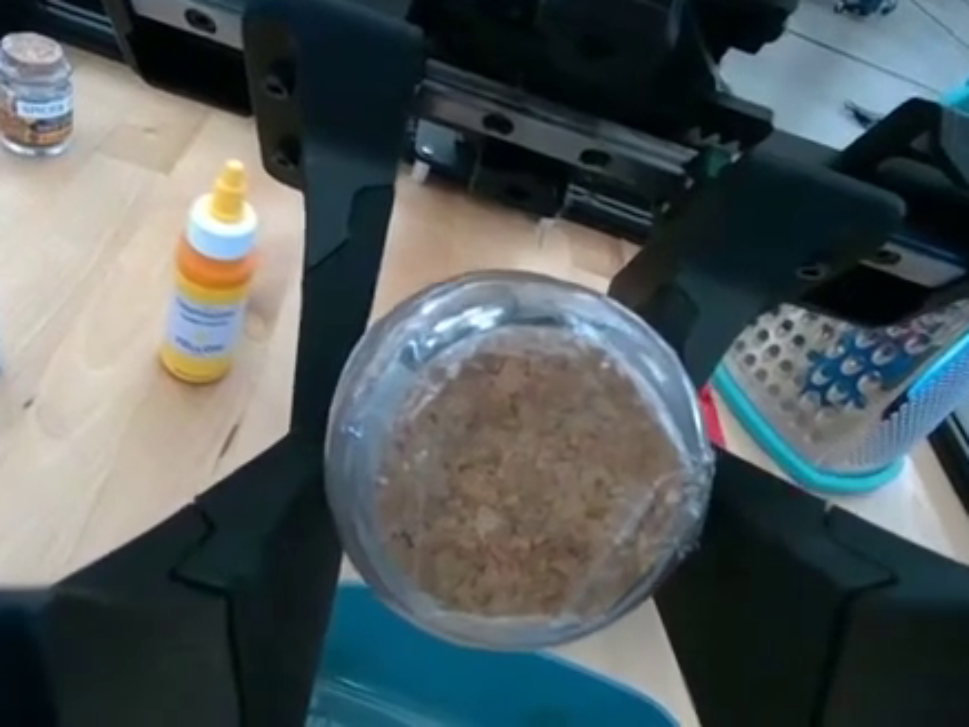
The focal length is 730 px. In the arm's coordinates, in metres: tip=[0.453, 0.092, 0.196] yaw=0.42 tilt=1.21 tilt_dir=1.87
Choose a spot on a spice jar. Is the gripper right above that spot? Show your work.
Spice jar: at (32, 61)
Where the gripper would land: below the image
Error right in the image ≈ -0.193 m
Error up in the image ≈ 0.317 m
Image right, in the arm's axes = (cos(yaw), sin(yaw)) = (cos(0.42), sin(0.42)) = (0.913, 0.408)
Image up, in the arm's axes = (-sin(yaw), cos(yaw)) = (-0.408, 0.913)
Move = error right * image right + error up * image up = -0.193 * (0.913, 0.408) + 0.317 * (-0.408, 0.913) = (-0.306, 0.211) m
Goal = tip + move = (0.453, 0.092) + (-0.306, 0.211) = (0.147, 0.303) m
Distance to move = sqrt((-0.306)^2 + 0.211^2) = 0.372 m
Lined up (within 0.02 m)? 0.372 >= 0.02, so no
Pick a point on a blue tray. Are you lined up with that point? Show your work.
Blue tray: at (401, 681)
Where the gripper would land: below the image
Error right in the image ≈ 0.040 m
Error up in the image ≈ 0.041 m
Image right, in the arm's axes = (cos(yaw), sin(yaw)) = (cos(0.42), sin(0.42)) = (0.913, 0.408)
Image up, in the arm's axes = (-sin(yaw), cos(yaw)) = (-0.408, 0.913)
Move = error right * image right + error up * image up = 0.040 * (0.913, 0.408) + 0.041 * (-0.408, 0.913) = (0.020, 0.054) m
Goal = tip + move = (0.453, 0.092) + (0.020, 0.054) = (0.473, 0.146) m
Distance to move = sqrt(0.020^2 + 0.054^2) = 0.058 m
Lined up (within 0.02 m)? 0.058 >= 0.02, so no
